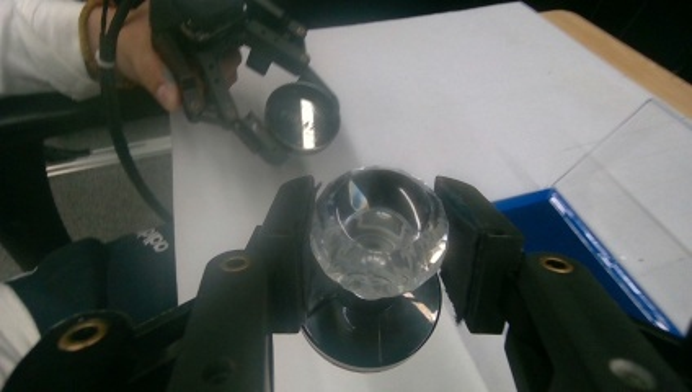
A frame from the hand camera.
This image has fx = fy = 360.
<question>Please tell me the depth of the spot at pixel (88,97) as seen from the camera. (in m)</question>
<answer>Roughly 0.339 m.</answer>
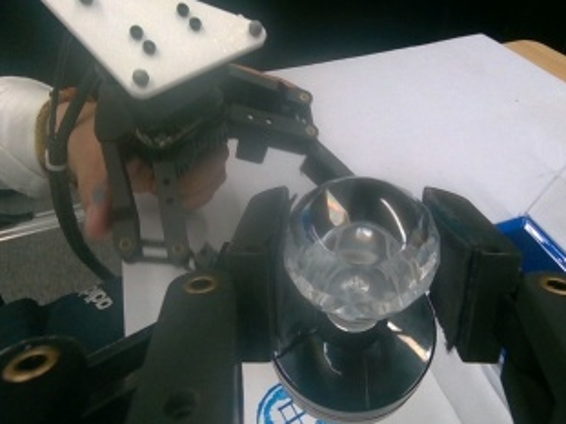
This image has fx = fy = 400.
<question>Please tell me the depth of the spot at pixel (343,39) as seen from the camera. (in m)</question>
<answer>Roughly 1.132 m.</answer>
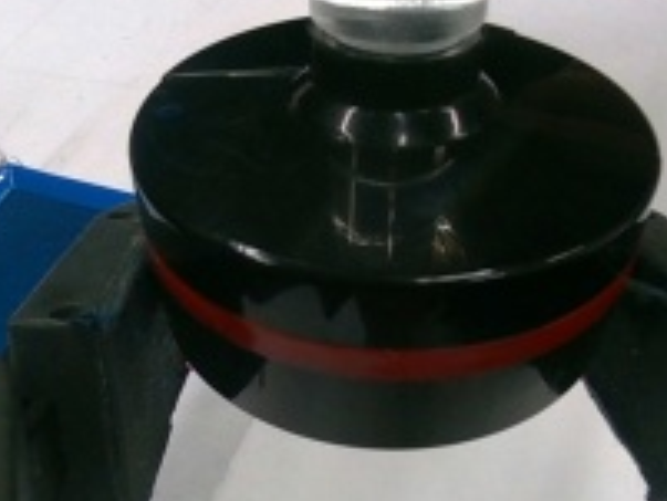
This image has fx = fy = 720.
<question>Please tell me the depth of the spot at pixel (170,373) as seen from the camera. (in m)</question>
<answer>Roughly 0.094 m.</answer>
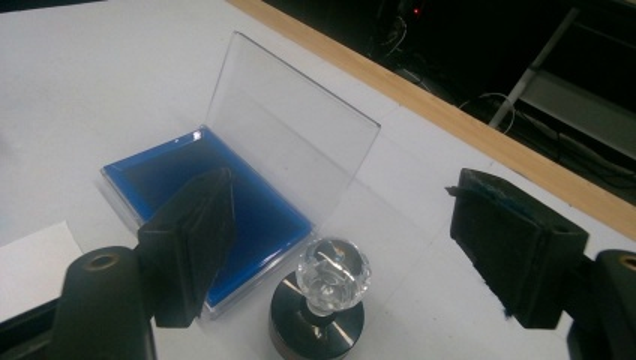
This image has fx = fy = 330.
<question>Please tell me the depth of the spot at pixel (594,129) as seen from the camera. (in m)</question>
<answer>Roughly 1.332 m.</answer>
